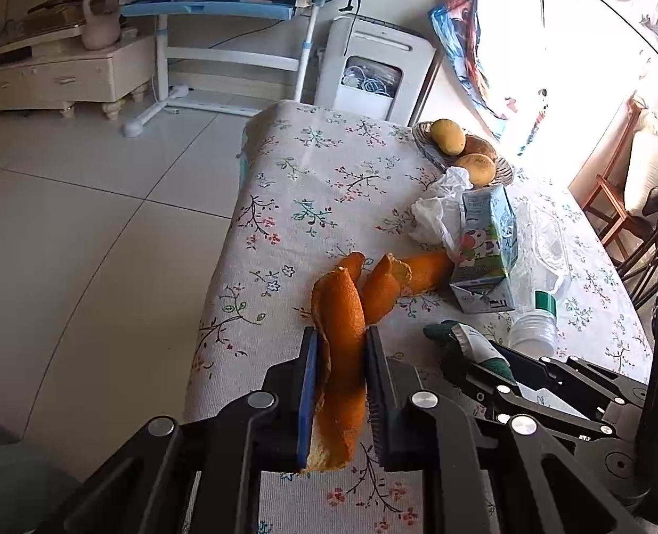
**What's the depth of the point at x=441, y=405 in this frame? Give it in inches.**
2.9 inches

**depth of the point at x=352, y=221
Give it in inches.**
11.0 inches

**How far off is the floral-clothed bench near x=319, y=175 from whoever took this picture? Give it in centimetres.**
30.9 centimetres

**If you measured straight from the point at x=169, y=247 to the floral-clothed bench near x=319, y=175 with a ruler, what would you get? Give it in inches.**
22.7 inches

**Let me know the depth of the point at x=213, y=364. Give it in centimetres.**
17.8 centimetres

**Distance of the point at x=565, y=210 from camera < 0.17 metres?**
no

